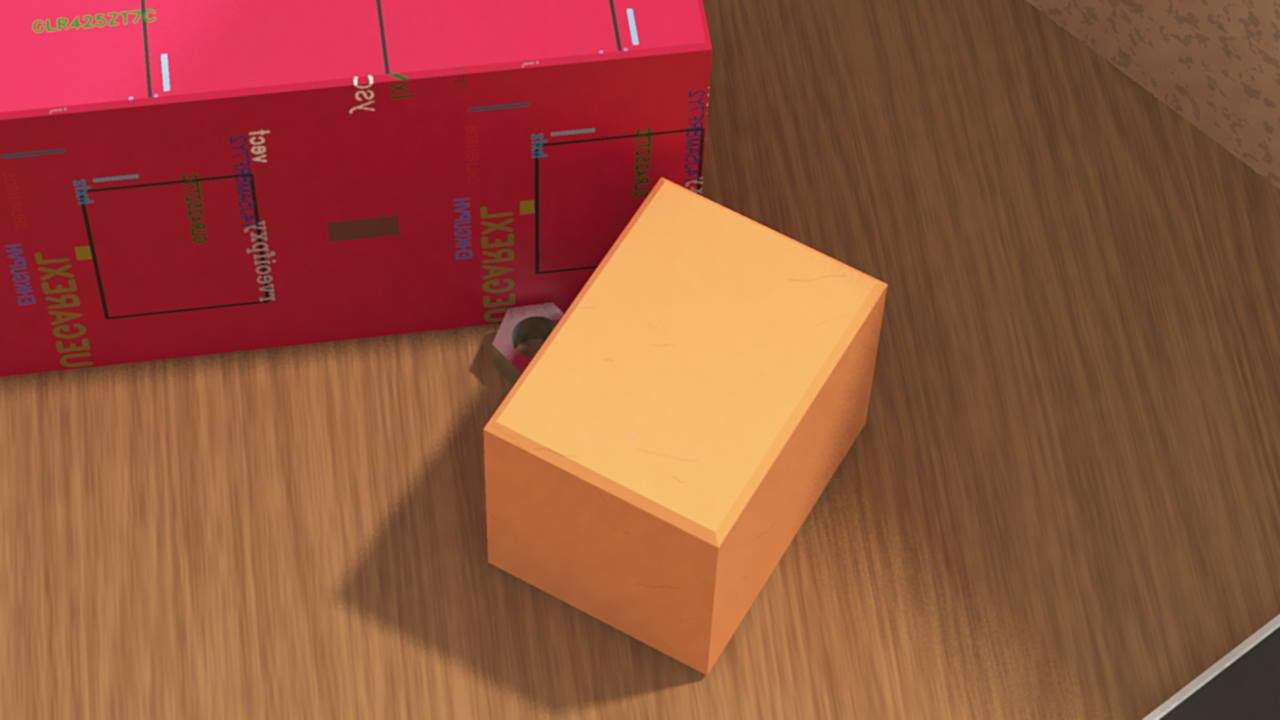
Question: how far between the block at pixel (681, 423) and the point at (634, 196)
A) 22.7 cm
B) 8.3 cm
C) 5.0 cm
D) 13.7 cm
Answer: C)

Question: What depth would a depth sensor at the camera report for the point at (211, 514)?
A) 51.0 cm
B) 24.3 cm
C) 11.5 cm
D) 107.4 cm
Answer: A)

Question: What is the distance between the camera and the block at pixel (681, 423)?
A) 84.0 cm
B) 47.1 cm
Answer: B)

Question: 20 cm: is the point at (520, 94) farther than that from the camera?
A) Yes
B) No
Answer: A)

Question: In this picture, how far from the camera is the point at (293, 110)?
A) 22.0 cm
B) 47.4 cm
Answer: B)

